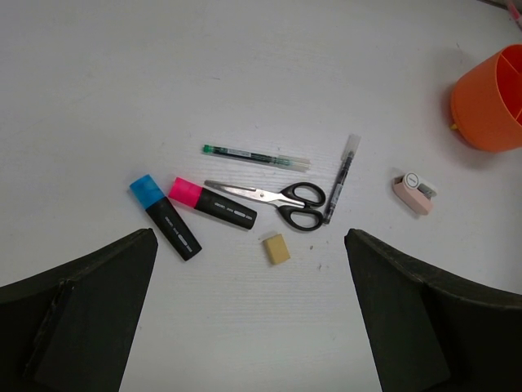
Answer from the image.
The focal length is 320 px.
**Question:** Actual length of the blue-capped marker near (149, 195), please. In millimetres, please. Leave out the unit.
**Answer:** 102

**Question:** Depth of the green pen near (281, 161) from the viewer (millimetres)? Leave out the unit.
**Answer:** 412

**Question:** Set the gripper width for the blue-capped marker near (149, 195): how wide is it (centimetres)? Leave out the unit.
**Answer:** 2.5

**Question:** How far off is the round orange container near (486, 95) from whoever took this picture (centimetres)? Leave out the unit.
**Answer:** 45.2

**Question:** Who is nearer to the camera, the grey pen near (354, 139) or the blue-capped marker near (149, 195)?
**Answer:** blue-capped marker

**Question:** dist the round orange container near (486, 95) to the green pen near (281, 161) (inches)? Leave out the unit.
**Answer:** 12.4

